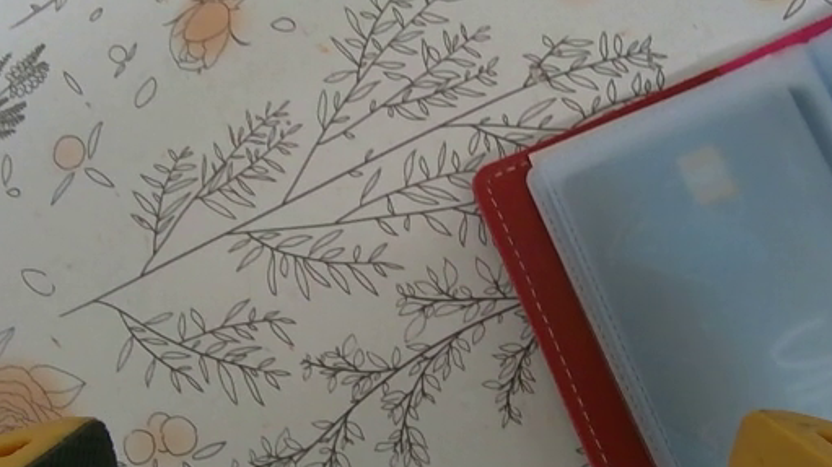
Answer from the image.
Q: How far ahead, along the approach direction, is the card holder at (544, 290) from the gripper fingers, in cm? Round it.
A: 5 cm
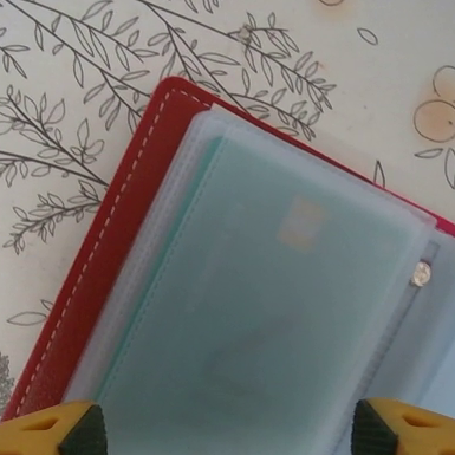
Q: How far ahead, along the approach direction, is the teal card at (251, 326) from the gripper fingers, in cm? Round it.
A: 2 cm
